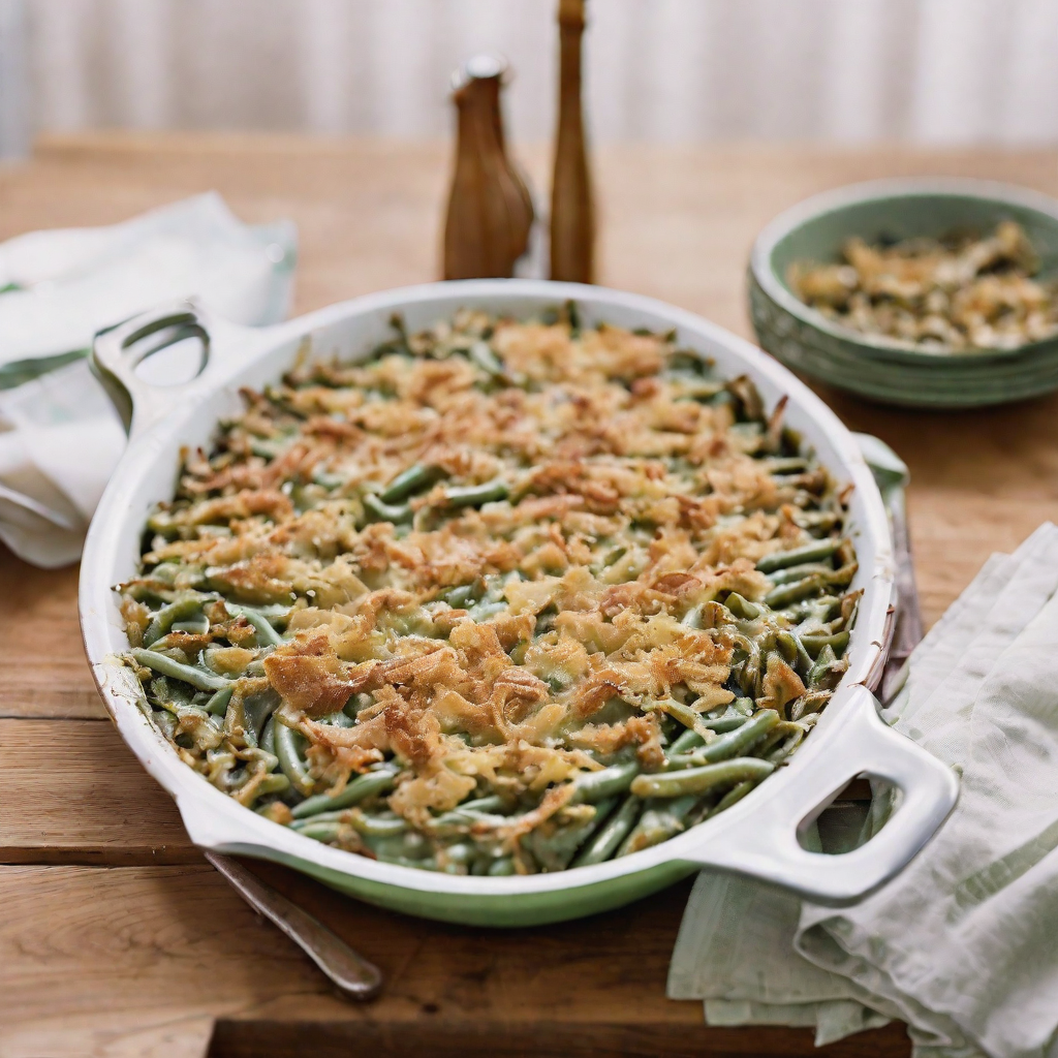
> Let's figure out how wide the green bean located at (702, 778) is. Measure in inches.
0.4 inches
> For the green bean located at (702, 778) and the wooden pepper grinder located at (485, 180), whose distance to the camera is larger?
The wooden pepper grinder
> Estimate the distance that separates the wooden pepper grinder located at (485, 180) and the green bean located at (702, 778). Measure in inches.
17.3 inches
